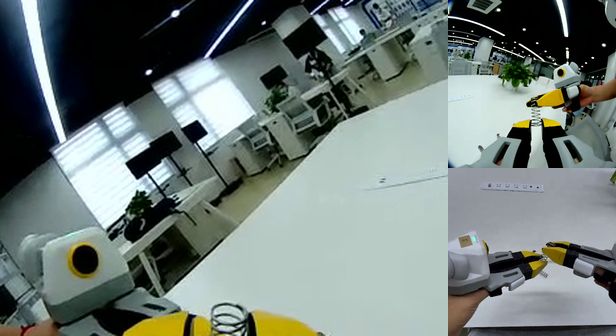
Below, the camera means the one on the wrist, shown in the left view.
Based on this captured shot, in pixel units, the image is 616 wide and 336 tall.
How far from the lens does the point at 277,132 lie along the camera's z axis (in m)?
4.166

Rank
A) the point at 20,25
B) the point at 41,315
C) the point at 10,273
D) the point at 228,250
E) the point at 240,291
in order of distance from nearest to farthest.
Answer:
the point at 240,291
the point at 228,250
the point at 41,315
the point at 20,25
the point at 10,273

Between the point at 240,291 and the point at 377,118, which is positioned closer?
the point at 240,291

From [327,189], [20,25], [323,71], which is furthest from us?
[323,71]

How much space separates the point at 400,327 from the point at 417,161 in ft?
1.308

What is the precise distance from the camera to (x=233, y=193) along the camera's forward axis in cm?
508.8

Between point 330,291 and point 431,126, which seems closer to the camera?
point 330,291

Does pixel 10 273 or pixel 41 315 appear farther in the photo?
pixel 10 273

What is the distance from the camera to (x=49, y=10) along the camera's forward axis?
6.906ft

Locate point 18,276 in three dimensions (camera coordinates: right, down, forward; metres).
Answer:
(-2.495, 1.279, 2.489)

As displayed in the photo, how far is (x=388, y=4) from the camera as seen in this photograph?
5.424 m

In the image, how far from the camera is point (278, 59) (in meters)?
6.457

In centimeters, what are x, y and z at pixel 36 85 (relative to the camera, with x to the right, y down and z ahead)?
(-240.1, -110.1, 288.3)

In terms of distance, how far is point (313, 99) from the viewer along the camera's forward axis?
384.3 centimetres

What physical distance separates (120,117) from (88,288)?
507.2 cm

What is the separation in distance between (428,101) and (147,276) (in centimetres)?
236.1

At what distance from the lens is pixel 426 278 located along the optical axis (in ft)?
0.858

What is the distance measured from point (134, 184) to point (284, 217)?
168.34 inches

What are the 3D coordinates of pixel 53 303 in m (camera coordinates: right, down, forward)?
(-0.126, 0.098, 0.159)

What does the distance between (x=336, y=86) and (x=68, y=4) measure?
11.869 feet

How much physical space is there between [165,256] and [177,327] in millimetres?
3848

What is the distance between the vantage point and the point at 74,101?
3.973 metres

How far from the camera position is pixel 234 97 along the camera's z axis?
585.4 centimetres
